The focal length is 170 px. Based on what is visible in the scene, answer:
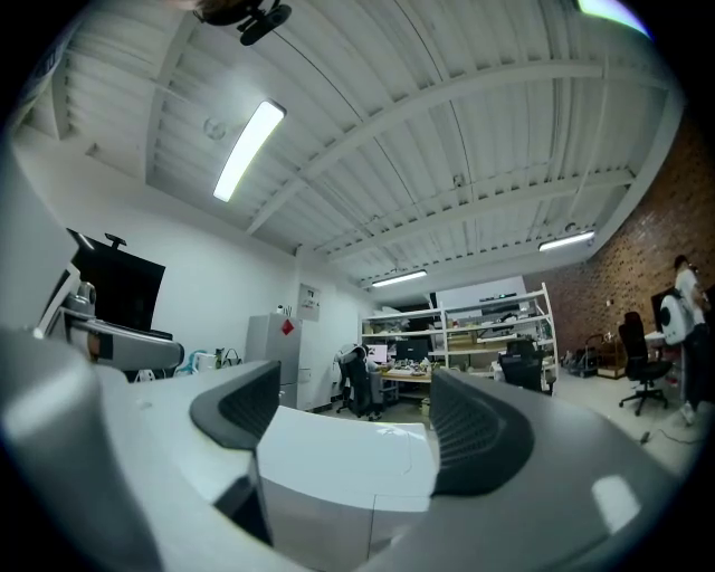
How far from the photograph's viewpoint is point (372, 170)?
210.6 centimetres

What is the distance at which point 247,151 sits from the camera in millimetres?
1324

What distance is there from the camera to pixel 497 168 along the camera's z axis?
182.1 centimetres

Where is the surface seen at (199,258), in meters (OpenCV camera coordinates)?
(-2.434, -0.286, 2.048)

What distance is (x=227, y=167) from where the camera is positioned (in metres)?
1.419

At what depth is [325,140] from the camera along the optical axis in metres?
1.662

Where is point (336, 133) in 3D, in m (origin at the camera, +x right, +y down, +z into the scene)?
(-0.219, -1.670, 1.595)

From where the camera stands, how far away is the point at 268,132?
120.3 cm

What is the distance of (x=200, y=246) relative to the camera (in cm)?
210.0

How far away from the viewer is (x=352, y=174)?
7.111ft

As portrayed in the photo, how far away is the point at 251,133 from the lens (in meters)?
1.166
